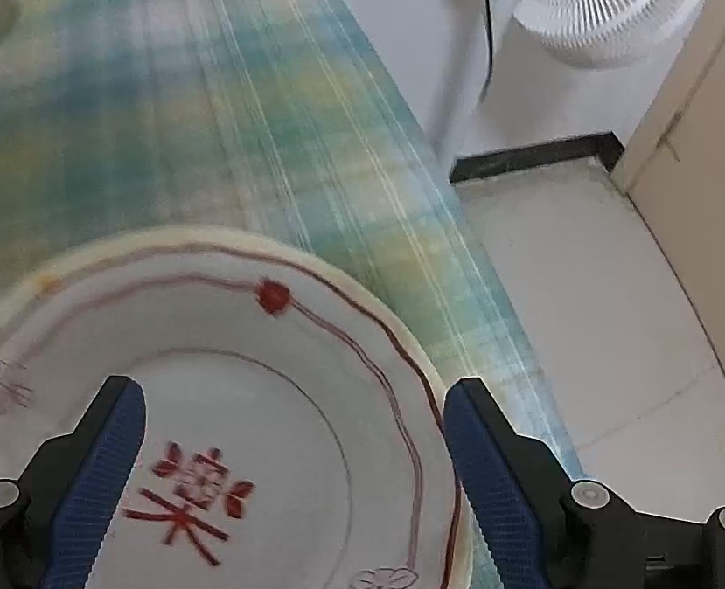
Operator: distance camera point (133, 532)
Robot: ~16.9cm
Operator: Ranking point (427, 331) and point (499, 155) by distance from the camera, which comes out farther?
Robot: point (499, 155)
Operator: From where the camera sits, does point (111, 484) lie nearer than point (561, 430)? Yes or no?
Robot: yes
